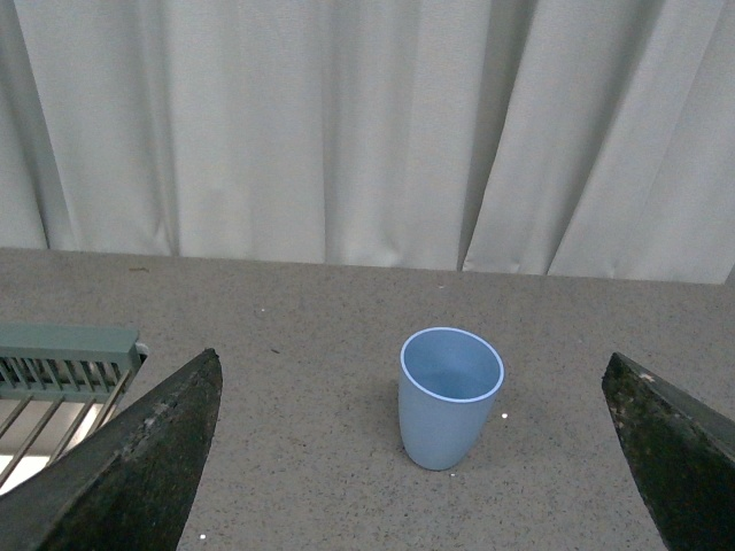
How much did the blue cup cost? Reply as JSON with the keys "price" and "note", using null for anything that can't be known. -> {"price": null, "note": "The photo can't show what the cup cost."}
From where this photo was taken, how far away is the point at (249,487)? Use centimetres. No need to be exact. Say it as you would aloud. -> Thirty-seven centimetres.
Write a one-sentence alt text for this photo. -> A light blue cup stands on a speckled grey surface in front of a pale curtain, with a slatted green rack at the left and dark gripper fingers at the lower edges.
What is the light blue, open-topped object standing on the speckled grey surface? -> A plastic cup
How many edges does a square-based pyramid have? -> Eight edges
